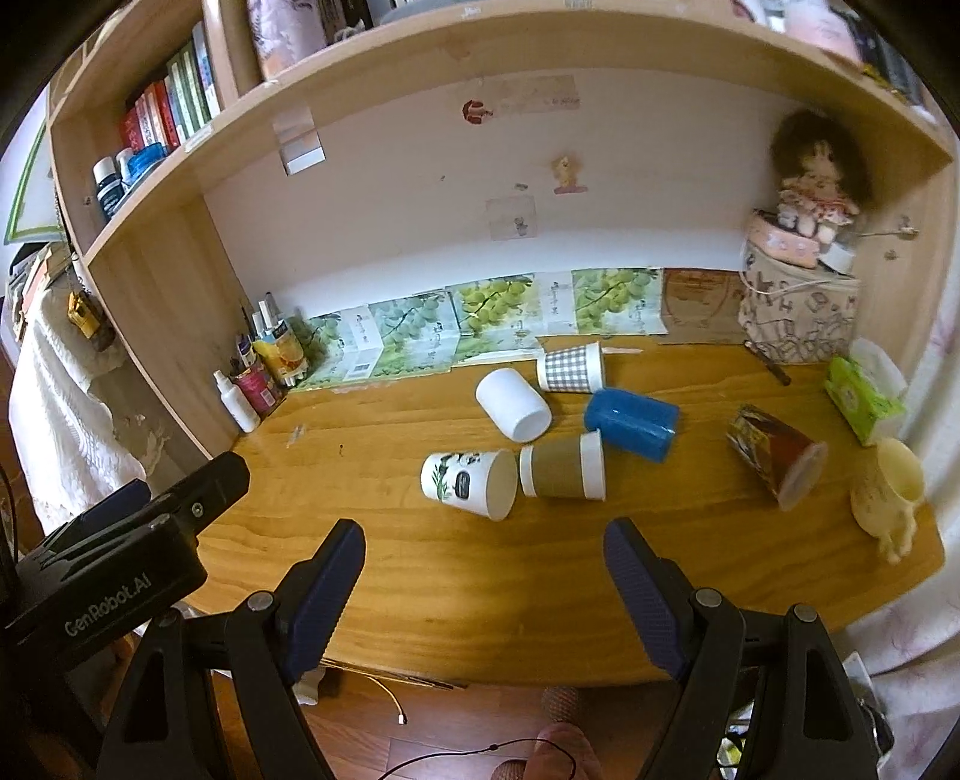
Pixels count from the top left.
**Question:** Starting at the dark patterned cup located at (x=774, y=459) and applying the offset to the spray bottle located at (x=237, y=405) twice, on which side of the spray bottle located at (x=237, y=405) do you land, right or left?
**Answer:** left

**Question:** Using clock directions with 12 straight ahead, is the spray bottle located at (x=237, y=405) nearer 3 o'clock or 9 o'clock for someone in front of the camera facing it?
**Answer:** 3 o'clock

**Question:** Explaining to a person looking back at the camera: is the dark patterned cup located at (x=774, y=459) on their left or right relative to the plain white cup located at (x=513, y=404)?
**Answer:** left

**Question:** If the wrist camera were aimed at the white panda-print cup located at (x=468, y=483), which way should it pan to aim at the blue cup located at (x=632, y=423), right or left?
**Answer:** right

